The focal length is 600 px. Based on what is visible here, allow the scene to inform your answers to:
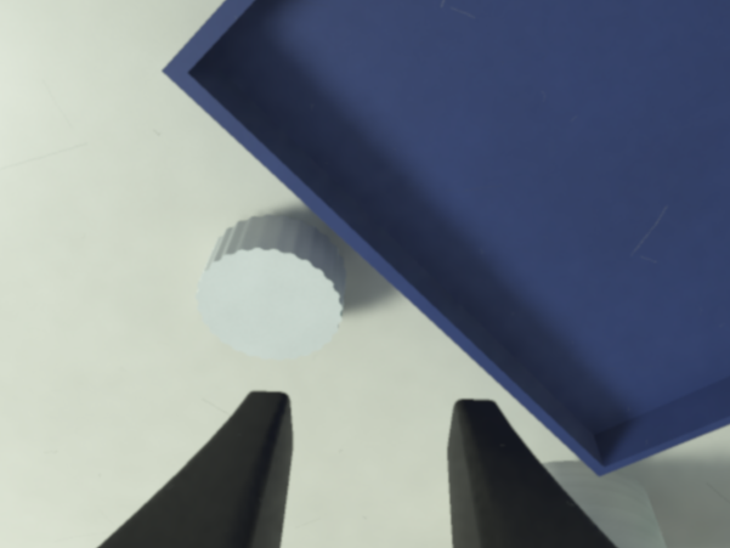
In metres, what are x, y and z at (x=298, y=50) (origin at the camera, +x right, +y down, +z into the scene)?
(-0.017, -0.056, 0.151)

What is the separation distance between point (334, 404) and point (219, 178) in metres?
0.104

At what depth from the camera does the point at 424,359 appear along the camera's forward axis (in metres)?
0.220

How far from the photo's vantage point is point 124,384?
236 mm

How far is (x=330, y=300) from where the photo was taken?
18.1 cm

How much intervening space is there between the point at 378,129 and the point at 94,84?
78 mm

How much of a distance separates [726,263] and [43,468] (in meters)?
0.289

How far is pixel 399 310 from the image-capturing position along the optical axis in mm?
206

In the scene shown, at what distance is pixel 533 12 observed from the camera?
0.470 feet

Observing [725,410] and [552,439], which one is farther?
[552,439]

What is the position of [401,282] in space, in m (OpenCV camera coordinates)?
(0.011, 0.003, 0.176)

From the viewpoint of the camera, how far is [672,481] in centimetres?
25.8

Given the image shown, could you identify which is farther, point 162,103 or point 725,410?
point 725,410

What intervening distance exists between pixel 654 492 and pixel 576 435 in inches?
2.98

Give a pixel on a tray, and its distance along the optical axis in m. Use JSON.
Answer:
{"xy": [525, 179], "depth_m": 0.170}

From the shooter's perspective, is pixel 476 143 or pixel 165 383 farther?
pixel 165 383

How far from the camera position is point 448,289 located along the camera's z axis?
0.196 m

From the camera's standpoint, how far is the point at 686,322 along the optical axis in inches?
7.85
